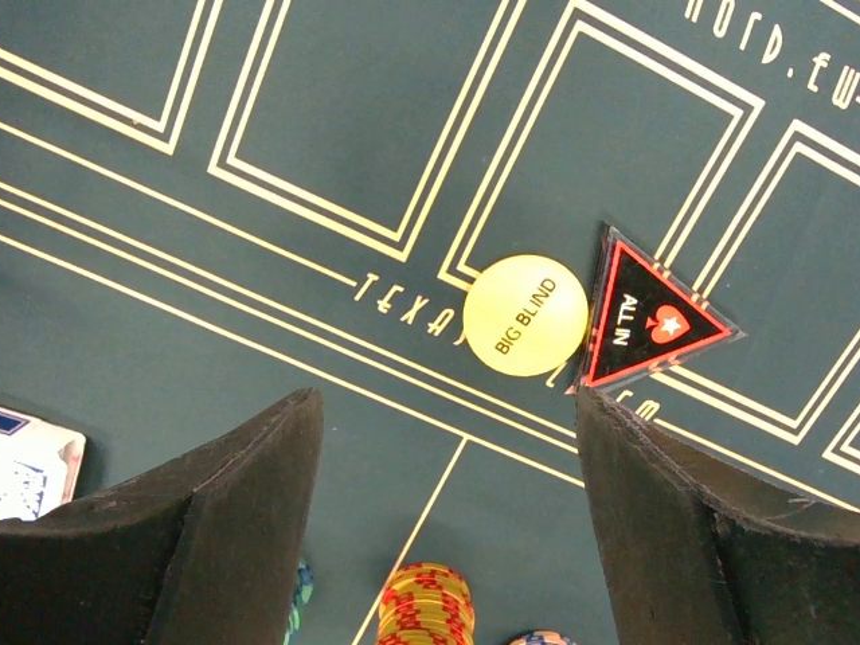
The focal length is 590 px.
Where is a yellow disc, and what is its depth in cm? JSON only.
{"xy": [527, 301], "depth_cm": 22.3}
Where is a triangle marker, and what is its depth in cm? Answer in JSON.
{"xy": [657, 323], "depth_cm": 22.3}
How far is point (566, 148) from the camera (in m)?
0.21
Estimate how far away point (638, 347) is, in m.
0.23
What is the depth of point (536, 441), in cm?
24.5
